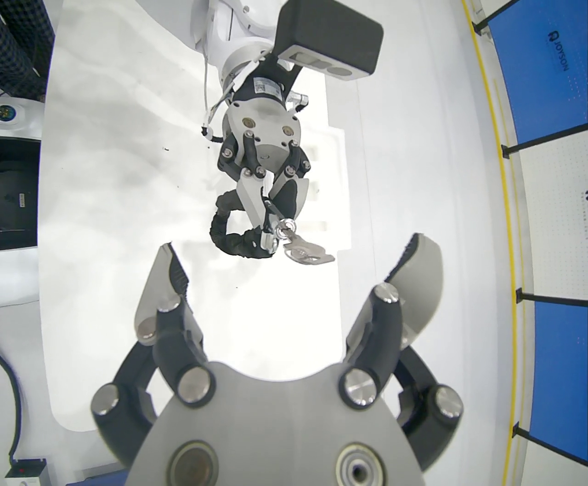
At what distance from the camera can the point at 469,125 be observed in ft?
5.955

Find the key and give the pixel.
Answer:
[308,253]

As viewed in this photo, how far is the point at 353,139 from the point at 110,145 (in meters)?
1.285

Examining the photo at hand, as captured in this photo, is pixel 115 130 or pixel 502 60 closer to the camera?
pixel 115 130

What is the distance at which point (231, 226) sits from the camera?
47.6 cm

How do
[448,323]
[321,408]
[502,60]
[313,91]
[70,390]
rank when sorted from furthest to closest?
[502,60] → [448,323] → [313,91] → [70,390] → [321,408]

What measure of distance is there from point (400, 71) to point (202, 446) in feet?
6.939

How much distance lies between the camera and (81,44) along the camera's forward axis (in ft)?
1.250

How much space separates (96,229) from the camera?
385mm

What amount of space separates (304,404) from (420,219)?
1.754 m

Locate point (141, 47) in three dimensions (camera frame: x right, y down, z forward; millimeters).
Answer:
(-295, -384, 422)

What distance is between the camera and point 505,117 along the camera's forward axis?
6.410ft

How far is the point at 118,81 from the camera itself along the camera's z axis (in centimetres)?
40.6

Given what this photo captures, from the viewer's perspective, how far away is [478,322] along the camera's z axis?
5.710 feet

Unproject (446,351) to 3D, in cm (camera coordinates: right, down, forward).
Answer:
(120.1, 87.5, 156.1)

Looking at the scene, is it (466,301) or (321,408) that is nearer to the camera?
(321,408)

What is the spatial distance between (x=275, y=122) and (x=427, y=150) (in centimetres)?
182.1

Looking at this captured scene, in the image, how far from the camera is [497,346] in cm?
184.6
